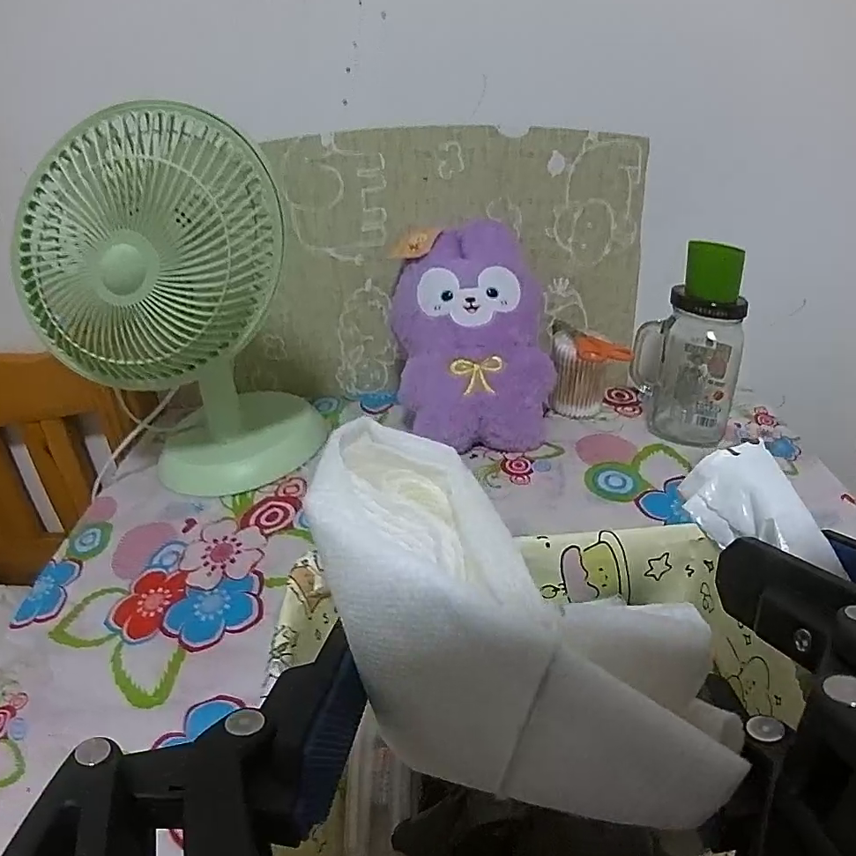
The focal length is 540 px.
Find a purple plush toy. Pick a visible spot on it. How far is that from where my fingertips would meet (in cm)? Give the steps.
Where the fingertips would meet: pixel (497, 620), depth: about 13.1 cm
Purple plush toy: pixel (465, 309), depth: about 45.3 cm
Ahead = object depth - fingertip depth = 45.3 - 13.1 = 32.2 cm
Right of the fingertips: about -2.8 cm
Down from the fingertips: about -18.1 cm
Distance = sqrt(ahead^2 + right^2 + down^2) = sqrt(32.2^2 + (-2.8)^2 + (-18.1)^2) = 37.0 cm
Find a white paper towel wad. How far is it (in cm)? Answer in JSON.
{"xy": [500, 692], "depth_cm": 7.2}
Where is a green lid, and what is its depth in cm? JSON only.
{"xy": [715, 266], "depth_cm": 41.5}
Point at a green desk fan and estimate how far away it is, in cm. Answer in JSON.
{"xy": [147, 242], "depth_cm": 26.9}
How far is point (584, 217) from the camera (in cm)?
51.0
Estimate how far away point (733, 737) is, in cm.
6.9
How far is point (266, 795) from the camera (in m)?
0.063
